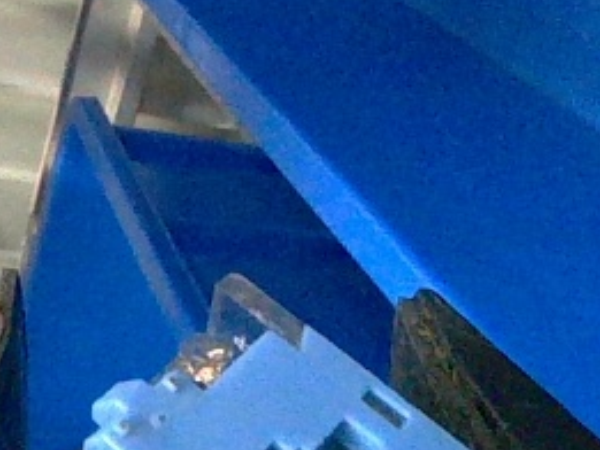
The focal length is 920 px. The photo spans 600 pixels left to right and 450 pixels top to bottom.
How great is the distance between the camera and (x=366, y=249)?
30.5 centimetres

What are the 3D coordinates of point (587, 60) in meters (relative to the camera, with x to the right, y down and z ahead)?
(0.134, -0.079, 0.456)

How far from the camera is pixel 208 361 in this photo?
8.1 centimetres

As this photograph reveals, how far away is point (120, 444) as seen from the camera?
72mm

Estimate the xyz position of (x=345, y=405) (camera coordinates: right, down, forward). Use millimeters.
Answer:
(3, 15, 78)

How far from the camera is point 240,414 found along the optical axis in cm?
7.6

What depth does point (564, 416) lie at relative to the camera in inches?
3.24

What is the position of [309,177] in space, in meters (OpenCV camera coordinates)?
(0.003, -0.017, 0.337)

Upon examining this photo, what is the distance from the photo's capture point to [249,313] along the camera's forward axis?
83 mm

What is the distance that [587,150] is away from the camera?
0.424 meters

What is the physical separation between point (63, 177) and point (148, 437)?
0.600 metres

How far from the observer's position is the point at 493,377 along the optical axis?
8.5cm

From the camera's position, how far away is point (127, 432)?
73 mm
